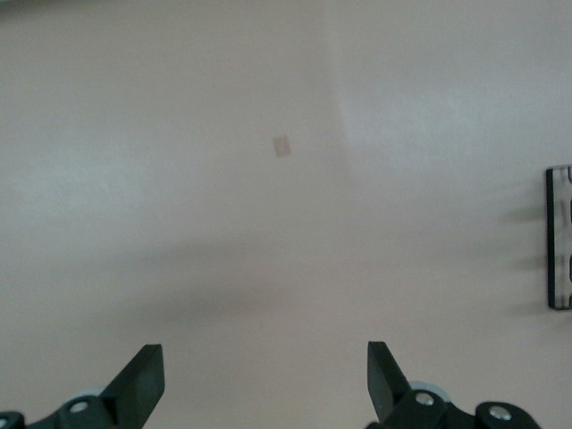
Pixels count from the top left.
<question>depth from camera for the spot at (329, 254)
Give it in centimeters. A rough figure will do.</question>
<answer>Around 56 cm</answer>
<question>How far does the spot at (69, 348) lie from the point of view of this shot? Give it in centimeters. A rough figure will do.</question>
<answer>Around 59 cm</answer>
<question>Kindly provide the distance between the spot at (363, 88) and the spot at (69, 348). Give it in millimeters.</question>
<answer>Around 654 mm</answer>
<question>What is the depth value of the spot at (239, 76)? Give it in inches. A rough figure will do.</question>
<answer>Around 21 in</answer>
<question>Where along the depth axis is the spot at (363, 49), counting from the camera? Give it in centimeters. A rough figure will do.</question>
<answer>Around 52 cm</answer>
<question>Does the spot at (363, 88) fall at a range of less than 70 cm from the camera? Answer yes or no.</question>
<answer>Yes</answer>
